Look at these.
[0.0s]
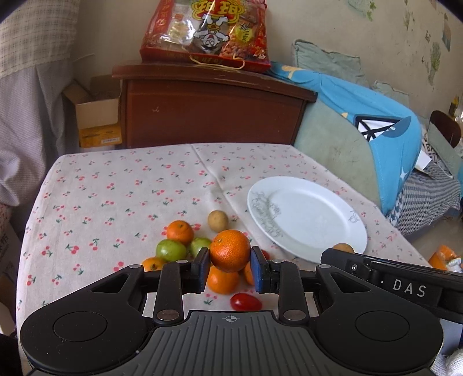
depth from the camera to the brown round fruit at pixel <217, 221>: 262 mm
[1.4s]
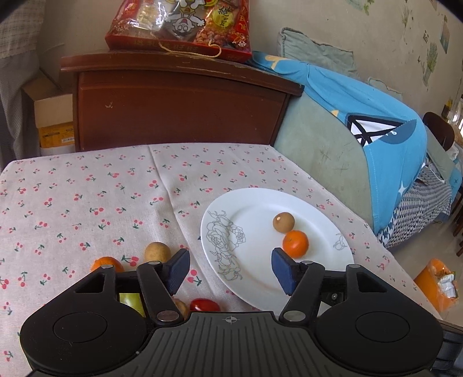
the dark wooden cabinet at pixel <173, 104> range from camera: 363 mm
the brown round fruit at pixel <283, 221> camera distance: 274 mm
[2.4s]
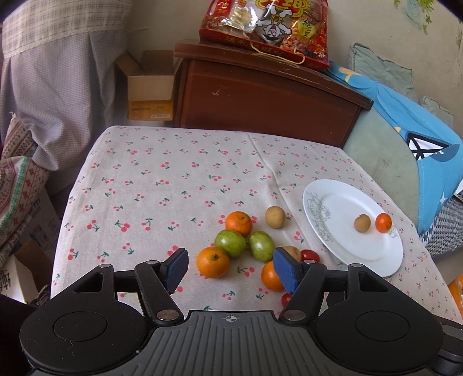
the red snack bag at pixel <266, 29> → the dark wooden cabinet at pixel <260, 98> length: 262 mm
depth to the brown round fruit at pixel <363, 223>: 291 mm
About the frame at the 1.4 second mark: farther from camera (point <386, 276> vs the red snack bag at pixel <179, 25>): the red snack bag at pixel <179, 25>
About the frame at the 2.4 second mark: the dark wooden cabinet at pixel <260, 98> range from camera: 425 mm
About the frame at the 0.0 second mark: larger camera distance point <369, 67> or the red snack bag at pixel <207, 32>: point <369, 67>
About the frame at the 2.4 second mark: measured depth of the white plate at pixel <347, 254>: 253 mm
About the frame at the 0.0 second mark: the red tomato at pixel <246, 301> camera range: 184 mm
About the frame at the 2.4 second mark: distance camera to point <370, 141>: 464 mm
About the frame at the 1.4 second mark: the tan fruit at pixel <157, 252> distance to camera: 188 mm
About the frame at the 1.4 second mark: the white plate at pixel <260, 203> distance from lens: 313 mm
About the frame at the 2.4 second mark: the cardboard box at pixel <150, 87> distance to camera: 472 mm
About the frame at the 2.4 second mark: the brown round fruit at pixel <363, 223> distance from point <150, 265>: 311 mm
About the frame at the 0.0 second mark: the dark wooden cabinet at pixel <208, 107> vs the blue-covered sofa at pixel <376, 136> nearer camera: the blue-covered sofa
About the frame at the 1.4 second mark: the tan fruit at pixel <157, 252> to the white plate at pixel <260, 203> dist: 172 mm
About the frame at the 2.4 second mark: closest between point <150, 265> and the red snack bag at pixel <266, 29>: point <150, 265>
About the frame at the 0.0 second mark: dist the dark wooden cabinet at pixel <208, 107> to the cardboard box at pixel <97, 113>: 299 mm
